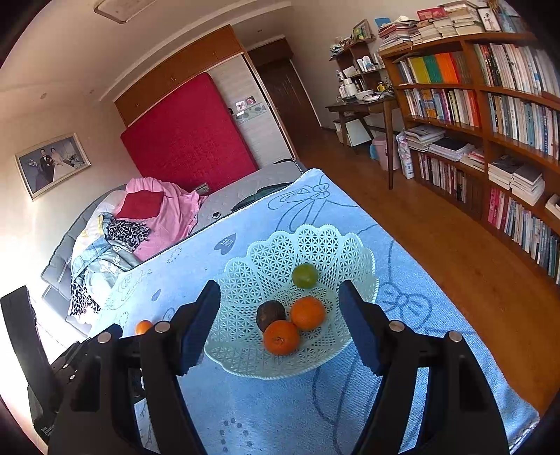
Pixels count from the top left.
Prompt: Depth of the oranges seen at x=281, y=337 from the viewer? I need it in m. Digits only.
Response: 0.199

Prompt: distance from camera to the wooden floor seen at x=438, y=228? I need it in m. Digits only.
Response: 1.077

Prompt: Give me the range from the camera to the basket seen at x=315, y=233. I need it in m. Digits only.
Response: 0.298

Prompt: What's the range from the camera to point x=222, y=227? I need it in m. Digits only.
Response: 0.594

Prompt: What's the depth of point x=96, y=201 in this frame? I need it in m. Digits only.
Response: 1.805

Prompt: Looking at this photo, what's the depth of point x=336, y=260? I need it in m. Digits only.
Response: 0.273

